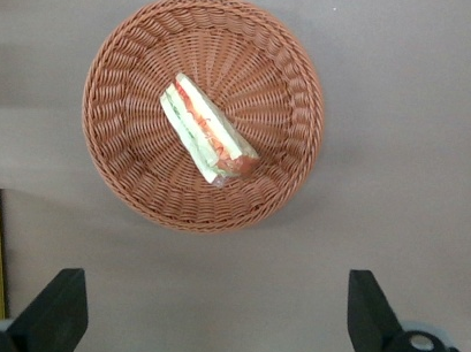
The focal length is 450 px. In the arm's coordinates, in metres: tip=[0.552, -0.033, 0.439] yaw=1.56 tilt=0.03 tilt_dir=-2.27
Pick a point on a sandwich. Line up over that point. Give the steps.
Sandwich: pixel (207, 131)
Going straight down, the gripper lands at: (251, 126)
Gap right in the picture ≈ -0.047 m
Gap up in the picture ≈ 0.006 m
Picture right, in the arm's axes = (cos(yaw), sin(yaw)) = (cos(1.56), sin(1.56)) = (0.011, 1.000)
Picture up, in the arm's axes = (-sin(yaw), cos(yaw)) = (-1.000, 0.011)
Move = gap right × picture right + gap up × picture up = -0.047 × (0.011, 1.000) + 0.006 × (-1.000, 0.011) = (-0.007, -0.047) m
Target = tip + move = (0.552, -0.033) + (-0.007, -0.047) = (0.545, -0.080) m
Distance to move = √((-0.007)² + (-0.047)²) = 0.048 m
Lined up before the move (within 0.02 m)? 0.048 ≥ 0.02, so no
